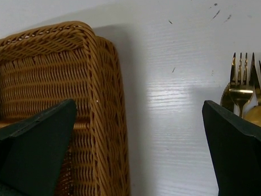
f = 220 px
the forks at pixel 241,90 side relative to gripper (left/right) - Right
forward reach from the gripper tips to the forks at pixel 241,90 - 59 millimeters
